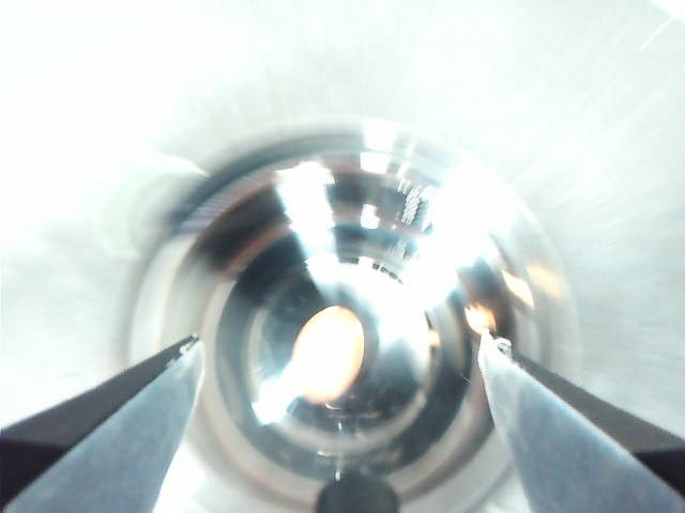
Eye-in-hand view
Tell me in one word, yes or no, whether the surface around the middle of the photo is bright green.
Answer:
no
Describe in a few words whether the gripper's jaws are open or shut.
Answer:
open, spread apart
The spot at pixel column 537, row 442 is how far from the camera?
Answer:
Roughly 88mm
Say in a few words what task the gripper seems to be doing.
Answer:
reaching toward a shiny round object
Which sits in front relative to the camera, the spot at pixel column 466, row 134 or the spot @ column 326, row 353?
Answer:
The spot @ column 326, row 353
